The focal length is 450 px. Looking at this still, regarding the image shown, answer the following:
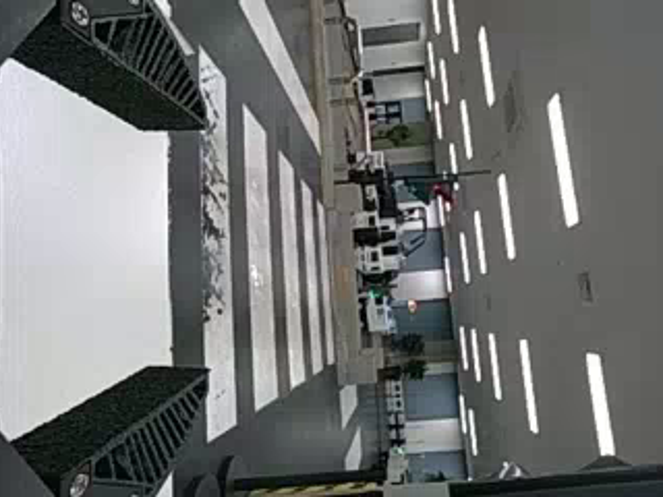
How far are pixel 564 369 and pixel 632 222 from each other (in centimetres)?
218.2

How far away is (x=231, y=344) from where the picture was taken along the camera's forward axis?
2790mm

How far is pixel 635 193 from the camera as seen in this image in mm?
2863

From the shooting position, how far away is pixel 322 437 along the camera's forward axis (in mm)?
5028

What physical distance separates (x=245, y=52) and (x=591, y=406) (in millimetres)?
4288

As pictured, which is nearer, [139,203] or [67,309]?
[67,309]

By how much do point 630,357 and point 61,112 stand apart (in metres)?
3.724

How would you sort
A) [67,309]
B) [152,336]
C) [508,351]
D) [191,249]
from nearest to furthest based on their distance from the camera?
[67,309] → [152,336] → [191,249] → [508,351]

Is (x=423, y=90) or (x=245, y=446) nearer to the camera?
(x=245, y=446)

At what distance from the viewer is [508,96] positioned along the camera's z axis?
5746mm

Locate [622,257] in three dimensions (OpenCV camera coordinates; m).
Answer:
(2.140, 0.069, 3.106)

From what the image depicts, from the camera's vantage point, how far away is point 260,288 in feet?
11.194

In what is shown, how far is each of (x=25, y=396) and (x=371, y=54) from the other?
542.25 inches

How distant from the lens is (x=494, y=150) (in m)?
6.752

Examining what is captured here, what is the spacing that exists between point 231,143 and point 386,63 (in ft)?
35.994

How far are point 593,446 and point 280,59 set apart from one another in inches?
191.72

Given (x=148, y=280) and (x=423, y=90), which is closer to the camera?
(x=148, y=280)

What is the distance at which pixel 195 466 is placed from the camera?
87.43 inches

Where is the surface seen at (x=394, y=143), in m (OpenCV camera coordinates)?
(1.869, -3.058, 13.017)

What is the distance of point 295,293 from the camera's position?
4436 millimetres

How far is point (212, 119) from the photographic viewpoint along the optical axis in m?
2.822

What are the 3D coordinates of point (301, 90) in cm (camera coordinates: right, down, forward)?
(-36.2, -199.4, 569.6)

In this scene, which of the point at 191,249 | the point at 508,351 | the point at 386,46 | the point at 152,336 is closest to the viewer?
the point at 152,336
